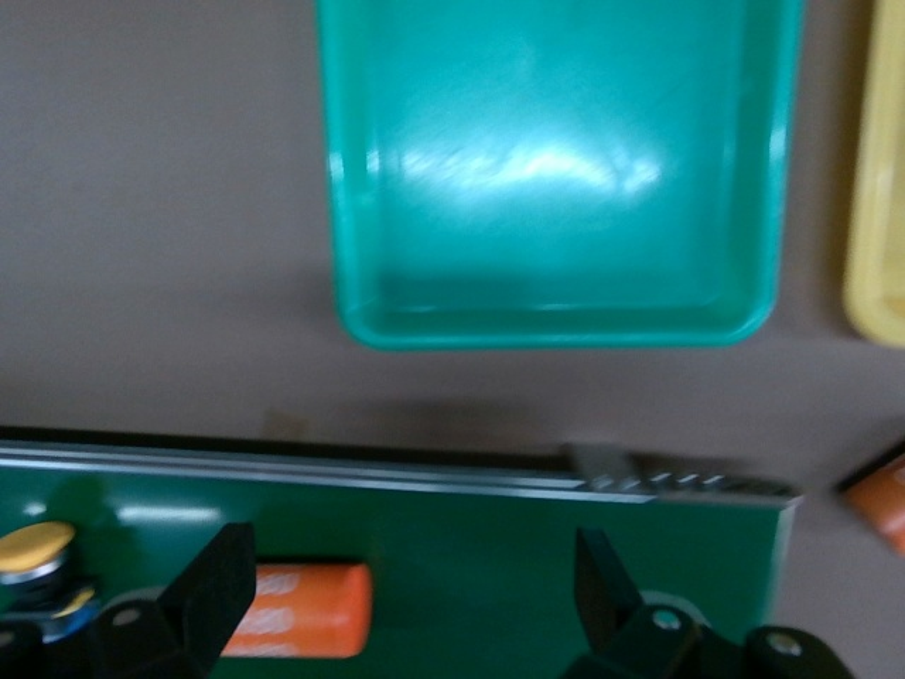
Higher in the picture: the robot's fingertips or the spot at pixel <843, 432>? the spot at pixel <843, 432>
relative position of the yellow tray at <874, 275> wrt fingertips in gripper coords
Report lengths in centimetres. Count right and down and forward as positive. [26.0, -8.0, 16.5]
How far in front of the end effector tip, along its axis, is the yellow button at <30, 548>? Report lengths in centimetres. 13.1
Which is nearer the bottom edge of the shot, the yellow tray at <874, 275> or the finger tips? the finger tips
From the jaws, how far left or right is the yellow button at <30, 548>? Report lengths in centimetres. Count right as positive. -22.4
